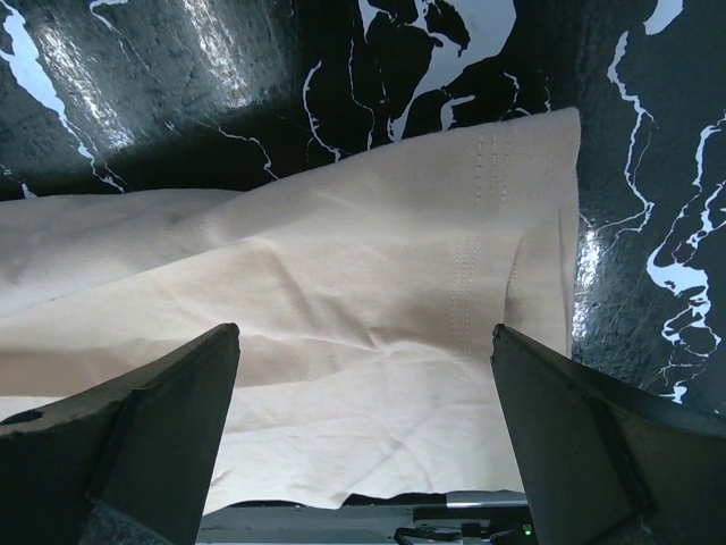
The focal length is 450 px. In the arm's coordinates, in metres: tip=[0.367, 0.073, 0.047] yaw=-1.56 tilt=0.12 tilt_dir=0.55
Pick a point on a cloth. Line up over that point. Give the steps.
Cloth: pixel (366, 273)
Going straight down, the gripper lands at: (368, 268)
Gap right in the picture ≈ -0.001 m
Gap up in the picture ≈ -0.003 m
Picture right, in the arm's axes = (cos(yaw), sin(yaw)) = (cos(-1.56), sin(-1.56)) = (0.011, -1.000)
Picture up, in the arm's axes = (-sin(yaw), cos(yaw)) = (1.000, 0.011)
Move = gap right × picture right + gap up × picture up = -0.001 × (0.011, -1.000) + (-0.003) × (1.000, 0.011) = (-0.003, 0.001) m
New position = tip + move = (0.367, 0.073) + (-0.003, 0.001) = (0.364, 0.074) m
Length of the move = √((-0.003)² + 0.001²) = 0.003 m
Lined up already (within 0.02 m)? 0.003 < 0.02, so yes
